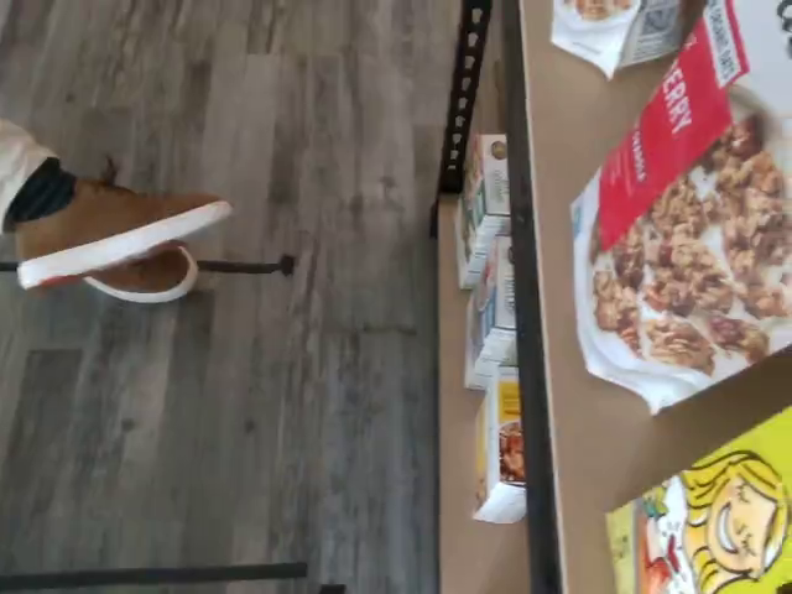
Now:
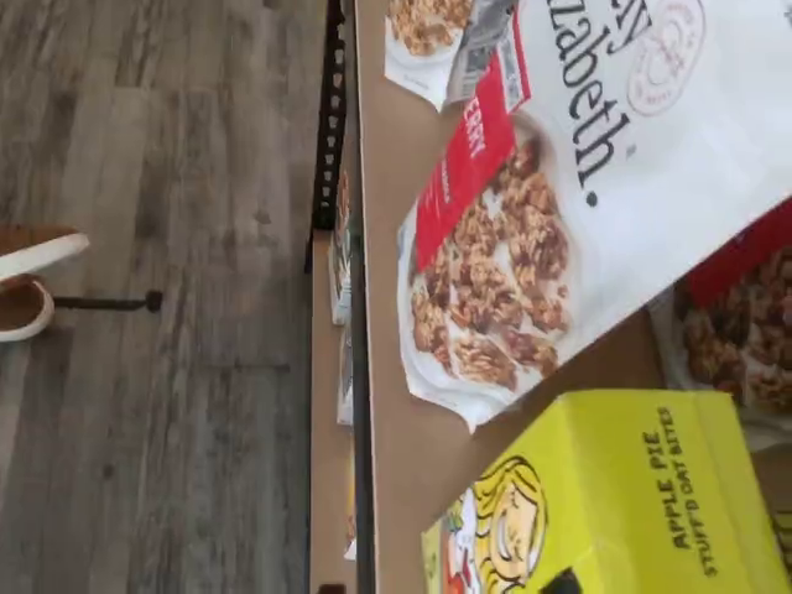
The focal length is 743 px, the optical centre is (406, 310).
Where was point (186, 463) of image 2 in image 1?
[320, 420]
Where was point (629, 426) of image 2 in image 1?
out of view
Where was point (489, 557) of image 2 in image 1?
[706, 547]
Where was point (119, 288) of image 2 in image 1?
[255, 253]
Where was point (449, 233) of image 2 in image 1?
[645, 212]
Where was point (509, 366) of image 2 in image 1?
[707, 351]
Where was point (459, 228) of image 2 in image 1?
[658, 207]
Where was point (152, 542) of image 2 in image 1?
[291, 494]
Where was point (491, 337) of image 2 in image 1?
[692, 320]
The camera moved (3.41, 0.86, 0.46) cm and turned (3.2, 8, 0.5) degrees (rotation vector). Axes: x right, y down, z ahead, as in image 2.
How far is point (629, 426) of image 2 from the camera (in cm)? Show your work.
In image 1: out of view, so can't triangulate
Estimated depth ≈ 18.5 cm
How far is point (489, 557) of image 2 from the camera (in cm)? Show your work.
In image 1: (706, 547)
Lens distortion: small
Corrected for the turn = (706, 547) rotated by (-3.2, -8, -0.5) degrees = (598, 580)
Shift in x = 598 − 489 = 109 px
Pixels from centre = 598 − 406 = 192 px
Depth = (focal length × move right − pixels from centre × move ahead) / shift = (743 × 3.41 − 192 × 0.46) / 109 = (2533.63 − 88.32) / 109 = 2445.31 / 109 = 22.4 cm
